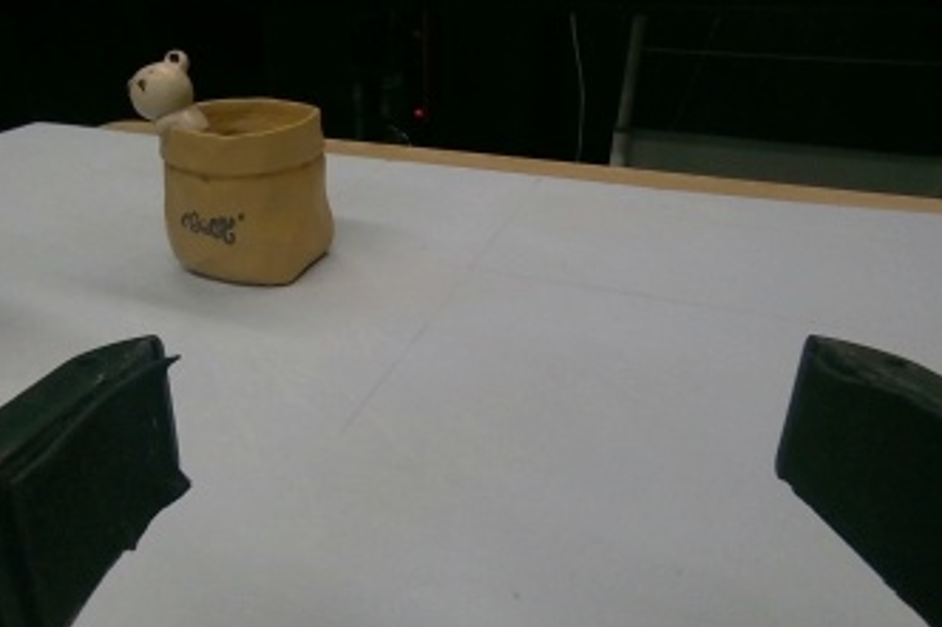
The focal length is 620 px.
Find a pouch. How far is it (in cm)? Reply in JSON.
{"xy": [245, 194], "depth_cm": 28.5}
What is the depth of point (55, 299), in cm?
30.7
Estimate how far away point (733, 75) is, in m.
1.48
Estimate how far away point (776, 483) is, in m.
0.19
